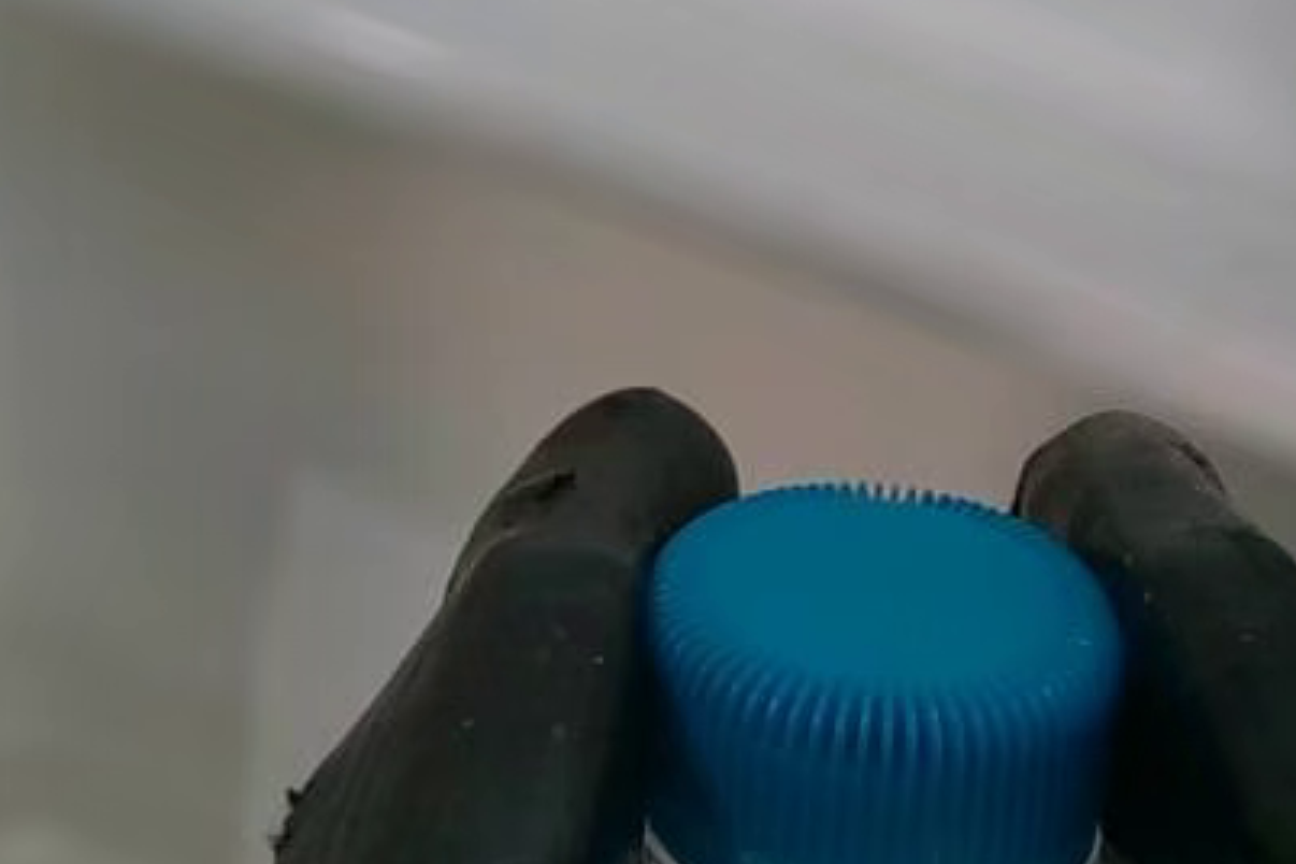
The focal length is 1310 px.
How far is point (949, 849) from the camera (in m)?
0.07
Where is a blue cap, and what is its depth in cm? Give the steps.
Pixel: (891, 665)
Endpoints: (664, 692), (1102, 750)
Span in the image = √((1102 − 664)² + (750 − 692)²) = 442 px
Real span ≈ 2.4 cm
Distance from the camera = focal length × real span / span in the image = 1310 × 2.4 / 442 = 7.1 cm
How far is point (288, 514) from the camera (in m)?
0.24
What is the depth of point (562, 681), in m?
0.06
